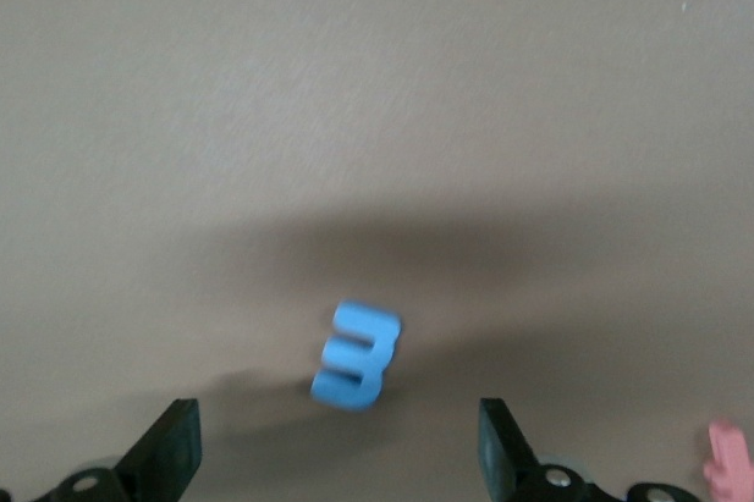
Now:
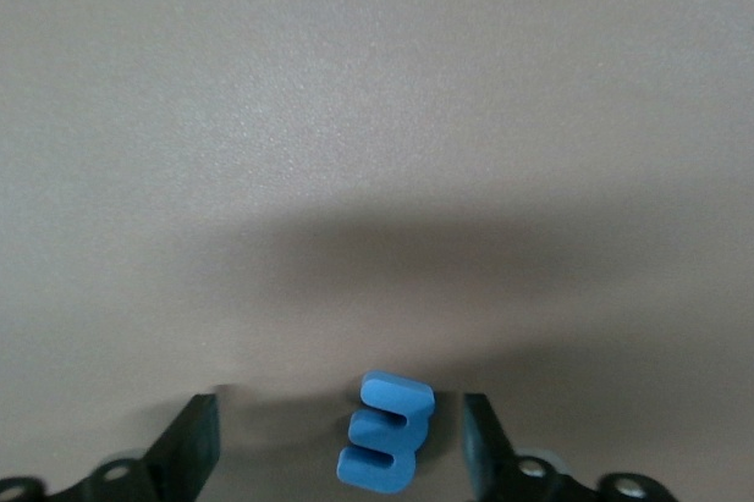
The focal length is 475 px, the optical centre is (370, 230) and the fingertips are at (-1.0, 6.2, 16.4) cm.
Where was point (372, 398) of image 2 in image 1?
[343, 326]
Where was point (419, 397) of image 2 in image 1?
[386, 325]
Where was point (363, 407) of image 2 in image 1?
[335, 334]
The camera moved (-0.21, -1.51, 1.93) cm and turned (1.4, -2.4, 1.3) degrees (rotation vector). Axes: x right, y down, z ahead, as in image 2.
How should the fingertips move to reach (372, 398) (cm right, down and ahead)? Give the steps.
Match in image 1: (343, 326)
Lens distortion: small
Without the rotation = (343, 326) rotated by (-1.4, 2.4, -1.3) degrees = (365, 338)
Shift in y = 338 - 398 = -60 px
Pixels from centre = 338 - 230 = 108 px
Depth = (focal length * move down - pixels from centre * move ahead) / shift = (475 * (-1.51) - 108 * 1.93) / (-60) = (-717.25 - 208.44) / (-60) = -925.69 / (-60) = 15.4 cm
Right of the camera = (x - centre x) * depth / focal length = (372 - 370) * 15.4 / 475 = 0.1 cm
Down from the camera = (y - centre y) * depth / focal length = (398 - 230) * 15.4 / 475 = 5.4 cm
Offset = (right, down, depth) - fingertips = (0.1, 5.4, 15.4) - (-1.0, 6.2, 16.4) = (1.1, -0.8, -1.0) cm
Between the fingers? yes
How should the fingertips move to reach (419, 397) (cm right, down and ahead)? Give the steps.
Match in image 1: (386, 325)
Lens distortion: small
Without the rotation = (386, 325) rotated by (-1.4, 2.4, -1.3) degrees = (408, 337)
Shift in y = 337 - 397 = -60 px
Pixels from centre = 337 - 230 = 107 px
Depth = (focal length * move down - pixels from centre * move ahead) / shift = (475 * (-1.51) - 107 * 1.93) / (-60) = (-717.25 - 206.51) / (-60) = -923.76 / (-60) = 15.4 cm
Right of the camera = (x - centre x) * depth / focal length = (419 - 370) * 15.4 / 475 = 1.6 cm
Down from the camera = (y - centre y) * depth / focal length = (397 - 230) * 15.4 / 475 = 5.4 cm
Offset = (right, down, depth) - fingertips = (1.6, 5.4, 15.4) - (-1.0, 6.2, 16.4) = (2.6, -0.8, -1.0) cm
Between the fingers? maybe
